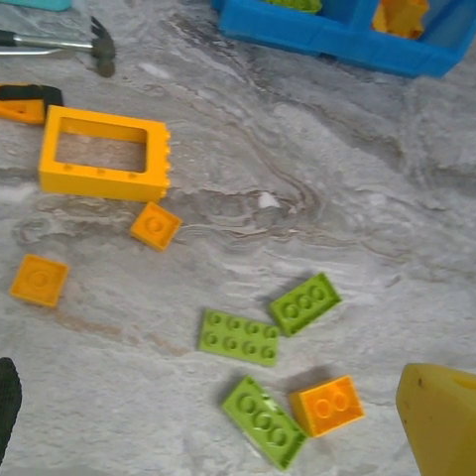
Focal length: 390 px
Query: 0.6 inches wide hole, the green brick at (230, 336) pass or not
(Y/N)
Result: N
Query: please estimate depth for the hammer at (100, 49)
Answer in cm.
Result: 37.2 centimetres from the camera.
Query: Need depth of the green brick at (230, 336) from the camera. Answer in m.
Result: The green brick at (230, 336) sits about 0.305 metres away.
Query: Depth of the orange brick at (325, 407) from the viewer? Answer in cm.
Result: It's about 29.3 centimetres away.
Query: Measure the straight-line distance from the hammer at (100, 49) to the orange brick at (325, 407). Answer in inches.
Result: It comes to 14.7 inches.
